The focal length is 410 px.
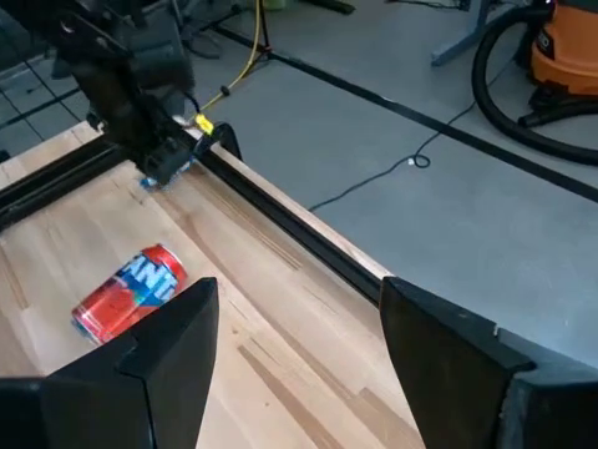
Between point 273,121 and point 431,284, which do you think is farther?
point 273,121

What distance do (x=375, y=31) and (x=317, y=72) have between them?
59.9cm

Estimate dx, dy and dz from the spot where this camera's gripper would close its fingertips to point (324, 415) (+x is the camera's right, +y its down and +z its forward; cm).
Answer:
(2.1, 15.8, 26.4)

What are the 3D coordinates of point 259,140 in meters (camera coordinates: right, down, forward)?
(-0.205, -0.431, 2.063)

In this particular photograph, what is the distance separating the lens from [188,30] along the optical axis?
3037 mm

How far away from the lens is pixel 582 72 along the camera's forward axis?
1.848m

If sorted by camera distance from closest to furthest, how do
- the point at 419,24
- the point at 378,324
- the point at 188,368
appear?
the point at 188,368, the point at 378,324, the point at 419,24

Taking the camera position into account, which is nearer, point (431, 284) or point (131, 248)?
point (131, 248)

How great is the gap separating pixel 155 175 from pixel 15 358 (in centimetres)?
26.6

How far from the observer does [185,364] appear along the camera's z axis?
0.073 metres

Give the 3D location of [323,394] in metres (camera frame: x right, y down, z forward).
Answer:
(0.022, 0.162, 0.387)

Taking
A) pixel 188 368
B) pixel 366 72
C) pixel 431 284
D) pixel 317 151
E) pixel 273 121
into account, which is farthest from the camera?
pixel 366 72

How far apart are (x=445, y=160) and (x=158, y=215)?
154.2cm

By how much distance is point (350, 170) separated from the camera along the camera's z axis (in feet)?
6.064

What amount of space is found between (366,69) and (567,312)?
1668mm

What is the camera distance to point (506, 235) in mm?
1543

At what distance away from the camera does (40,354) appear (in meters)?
0.437

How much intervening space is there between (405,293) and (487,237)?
1.594m

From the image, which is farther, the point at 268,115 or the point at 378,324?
the point at 268,115

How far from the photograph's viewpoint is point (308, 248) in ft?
1.642

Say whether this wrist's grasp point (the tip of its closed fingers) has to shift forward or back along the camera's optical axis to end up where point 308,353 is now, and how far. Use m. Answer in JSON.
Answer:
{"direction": "forward", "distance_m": 0.305}

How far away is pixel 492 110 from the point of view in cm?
192.9

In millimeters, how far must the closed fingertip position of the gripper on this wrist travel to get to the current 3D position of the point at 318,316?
342

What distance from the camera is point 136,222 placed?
1.846 feet

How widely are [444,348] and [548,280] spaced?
5.124ft

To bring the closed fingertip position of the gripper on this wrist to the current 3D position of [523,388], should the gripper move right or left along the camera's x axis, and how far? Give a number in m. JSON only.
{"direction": "right", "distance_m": 0.029}

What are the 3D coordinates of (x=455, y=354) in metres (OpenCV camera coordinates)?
(0.028, 0.023, 0.074)
